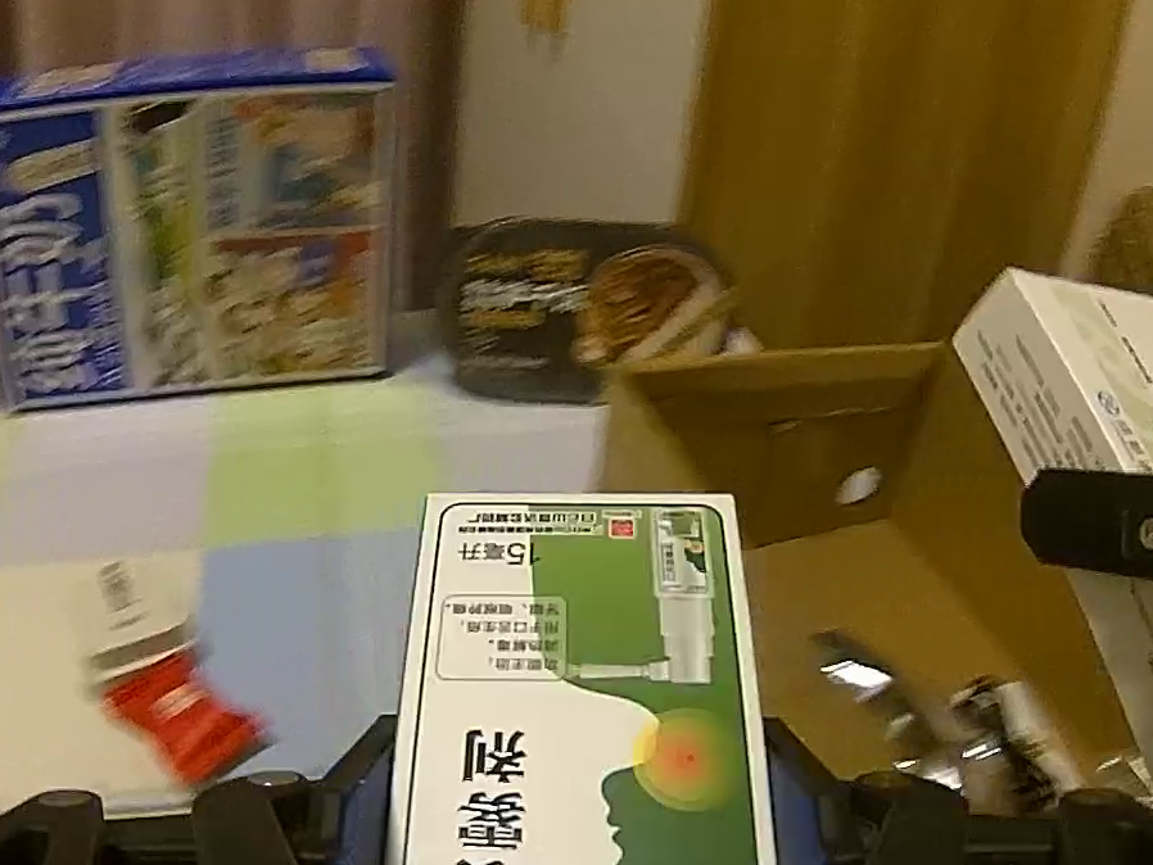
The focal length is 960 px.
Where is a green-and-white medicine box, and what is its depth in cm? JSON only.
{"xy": [584, 742], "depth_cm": 13.2}
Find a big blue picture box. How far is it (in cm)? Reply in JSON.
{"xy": [186, 229], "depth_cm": 55.9}
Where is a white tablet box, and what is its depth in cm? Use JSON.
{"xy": [1117, 383], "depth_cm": 18.6}
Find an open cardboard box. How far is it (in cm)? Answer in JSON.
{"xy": [809, 460], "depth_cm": 53.8}
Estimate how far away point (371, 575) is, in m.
0.51
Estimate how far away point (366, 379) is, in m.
0.68
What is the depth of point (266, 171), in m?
0.55
